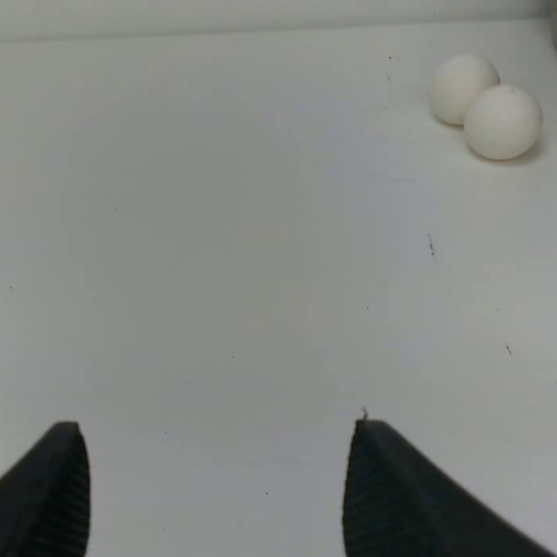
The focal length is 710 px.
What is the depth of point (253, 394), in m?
0.294
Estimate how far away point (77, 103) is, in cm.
48.3
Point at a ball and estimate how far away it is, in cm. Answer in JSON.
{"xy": [468, 76], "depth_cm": 40.8}
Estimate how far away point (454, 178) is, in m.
0.394
